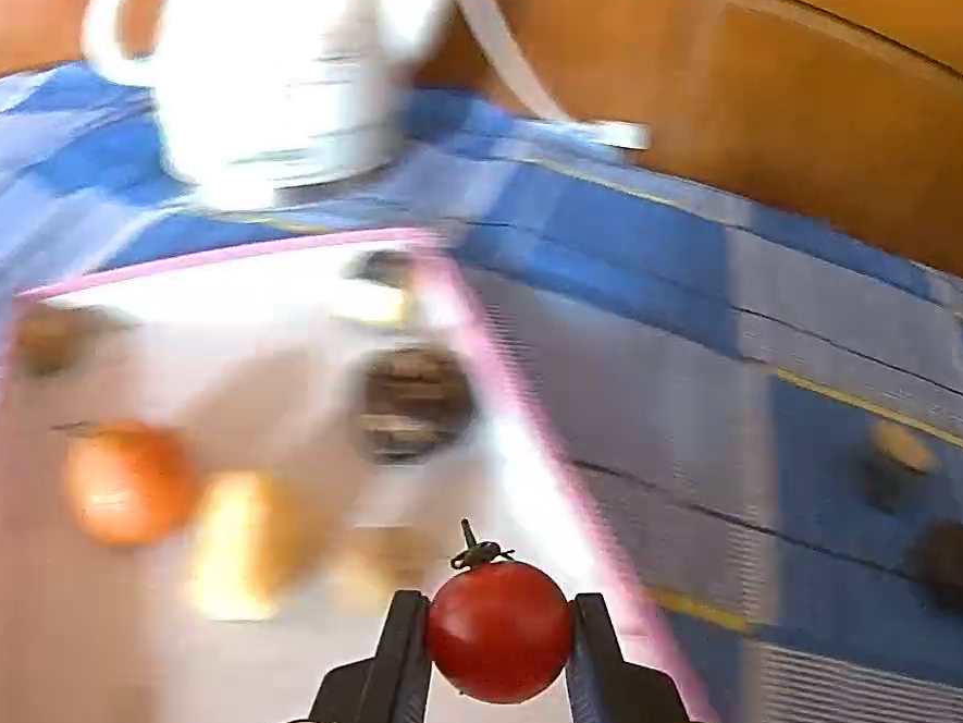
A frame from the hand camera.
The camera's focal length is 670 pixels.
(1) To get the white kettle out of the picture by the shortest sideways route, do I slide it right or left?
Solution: left
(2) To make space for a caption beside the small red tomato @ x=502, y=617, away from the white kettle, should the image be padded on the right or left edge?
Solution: right
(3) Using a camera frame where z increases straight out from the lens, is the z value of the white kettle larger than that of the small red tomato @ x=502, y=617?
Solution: yes
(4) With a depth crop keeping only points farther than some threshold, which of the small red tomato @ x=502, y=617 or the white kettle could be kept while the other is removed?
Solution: the white kettle
